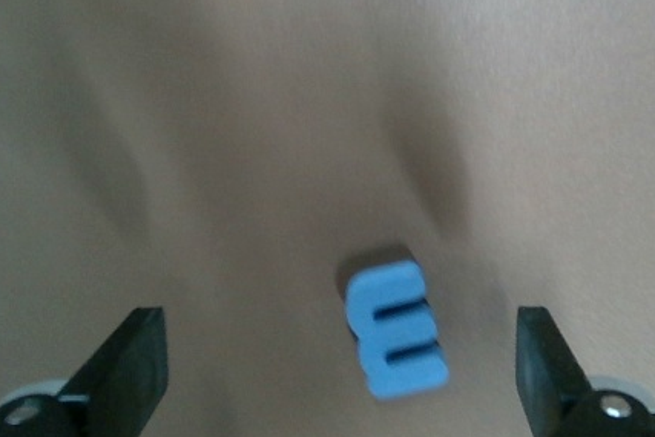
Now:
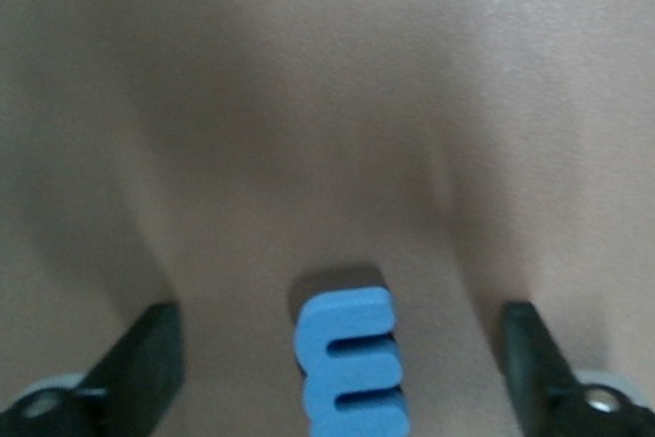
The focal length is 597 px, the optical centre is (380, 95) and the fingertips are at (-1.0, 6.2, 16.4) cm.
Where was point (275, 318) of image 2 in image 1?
[327, 296]
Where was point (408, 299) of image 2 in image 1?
[435, 269]
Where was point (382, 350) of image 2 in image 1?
[419, 313]
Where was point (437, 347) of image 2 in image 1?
[463, 305]
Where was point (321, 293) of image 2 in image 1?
[363, 272]
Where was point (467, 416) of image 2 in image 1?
[495, 358]
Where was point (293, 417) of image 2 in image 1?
[351, 374]
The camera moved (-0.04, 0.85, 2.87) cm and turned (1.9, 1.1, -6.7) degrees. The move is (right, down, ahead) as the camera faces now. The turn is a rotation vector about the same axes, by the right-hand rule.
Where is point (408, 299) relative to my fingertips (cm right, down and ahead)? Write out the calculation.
Same point in image 1: (435, 269)
Lens distortion: small
With the camera's turn undone = (435, 269) rotated by (-1.9, -1.1, 6.7) degrees = (402, 295)
Parallax in x = 402 − 408 = -6 px, too small to triangulate
Depth ≈ 14.5 cm
Right of the camera = (x − centre x) × depth / focal length = (408 − 380) × 14.5 / 597 = 0.7 cm
Down from the camera = (y − centre y) × depth / focal length = (299 − 95) × 14.5 / 597 = 5.0 cm
Offset = (right, down, depth) − fingertips = (0.7, 5.0, 14.5) − (-1.0, 6.2, 16.4) = (1.7, -1.2, -1.9) cm
Is that point where the fingertips would close? maybe
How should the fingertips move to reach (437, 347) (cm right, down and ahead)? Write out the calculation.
Same point in image 1: (463, 305)
Lens distortion: small
With the camera's turn undone = (463, 305) rotated by (-1.9, -1.1, 6.7) degrees = (426, 335)
Parallax in y = 335 − 347 = -12 px
Pixels from centre = 335 − 95 = 240 px
Depth = (focal length × move down − pixels from centre × move ahead) / parallax = (597 × 0.85 − 240 × 2.87) / (-12) = (507.45 − 688.8) / (-12) = -181.35 / (-12) = 15.1 cm
Right of the camera = (x − centre x) × depth / focal length = (437 − 380) × 15.1 / 597 = 1.4 cm
Down from the camera = (y − centre y) × depth / focal length = (347 − 95) × 15.1 / 597 = 6.4 cm
Offset = (right, down, depth) − fingertips = (1.4, 6.4, 15.1) − (-1.0, 6.2, 16.4) = (2.4, 0.2, -1.3) cm
Is that point where the fingertips would close? maybe
